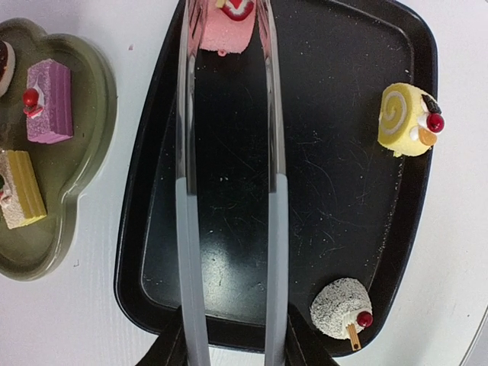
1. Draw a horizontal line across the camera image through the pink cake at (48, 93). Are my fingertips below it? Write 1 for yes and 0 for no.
1
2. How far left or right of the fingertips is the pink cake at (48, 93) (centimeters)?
Left 14.7 centimeters
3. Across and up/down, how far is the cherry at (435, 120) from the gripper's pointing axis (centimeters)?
Right 14.5 centimeters, then up 6.3 centimeters
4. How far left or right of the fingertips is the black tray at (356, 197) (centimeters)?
Right 10.3 centimeters
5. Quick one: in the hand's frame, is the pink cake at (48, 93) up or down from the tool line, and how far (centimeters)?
Up 8.0 centimeters
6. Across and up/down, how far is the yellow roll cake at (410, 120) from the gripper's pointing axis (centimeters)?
Right 13.0 centimeters, then up 5.8 centimeters
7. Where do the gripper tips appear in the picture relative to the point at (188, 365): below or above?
Above
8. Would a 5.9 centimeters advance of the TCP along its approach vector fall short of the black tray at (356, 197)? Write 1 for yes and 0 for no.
1
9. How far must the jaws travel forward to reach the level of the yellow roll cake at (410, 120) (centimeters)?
About 10.4 centimeters
